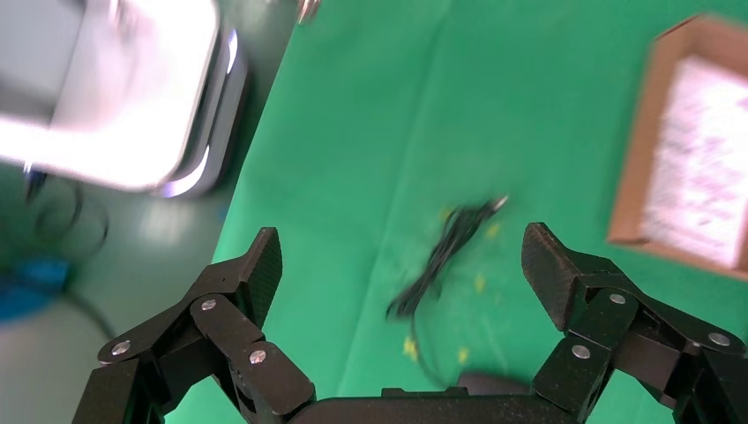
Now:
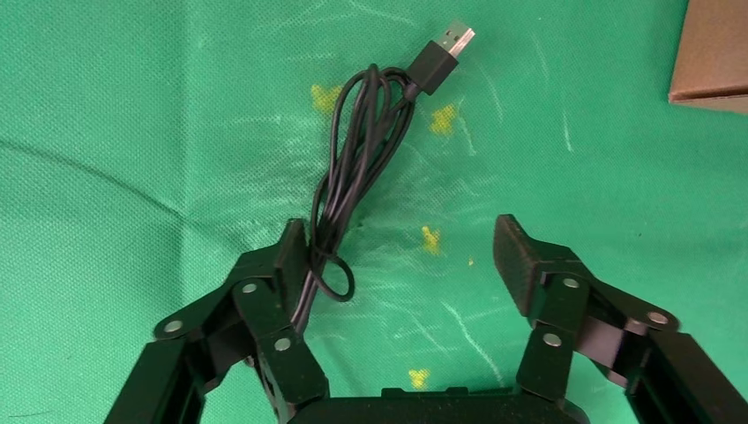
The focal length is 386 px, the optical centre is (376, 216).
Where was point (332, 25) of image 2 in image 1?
[452, 187]
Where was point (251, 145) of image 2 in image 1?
[412, 226]
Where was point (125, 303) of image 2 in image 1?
[348, 278]
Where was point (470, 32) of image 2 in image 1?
[506, 196]
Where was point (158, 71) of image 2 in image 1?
[386, 193]
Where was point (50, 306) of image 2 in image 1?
[322, 272]
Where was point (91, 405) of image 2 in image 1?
[321, 319]
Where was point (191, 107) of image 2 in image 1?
[394, 208]
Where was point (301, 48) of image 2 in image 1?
[439, 193]
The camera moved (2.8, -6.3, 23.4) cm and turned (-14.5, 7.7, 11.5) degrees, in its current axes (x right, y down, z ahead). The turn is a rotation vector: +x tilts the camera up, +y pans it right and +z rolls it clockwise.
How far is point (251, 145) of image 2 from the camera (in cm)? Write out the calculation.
In image 1: (412, 226)
Lens distortion: small
Without the rotation = (412, 226) rotated by (14.5, -7.7, -11.5) degrees = (352, 125)
Disparity in x = 352 - 251 = 101 px
Pixels from centre = 352 - 376 = -24 px
Depth = (focal length × move right - pixels from centre × move ahead) / disparity = (386 × 2.8 - (-24) × 23.4) / 101 = (1080.8 - (-561.6)) / 101 = 1642.4 / 101 = 16.3 cm
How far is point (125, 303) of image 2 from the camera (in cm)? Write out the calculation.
In image 1: (348, 278)
Lens distortion: small
Without the rotation = (348, 278) rotated by (14.5, -7.7, -11.5) degrees = (299, 190)
Disparity in x = 299 - 125 = 174 px
Pixels from centre = 299 - 376 = -77 px
Depth = (focal length × move right - pixels from centre × move ahead) / disparity = (386 × 2.8 - (-77) × 23.4) / 174 = (1080.8 - (-1801.8)) / 174 = 2882.6 / 174 = 16.6 cm
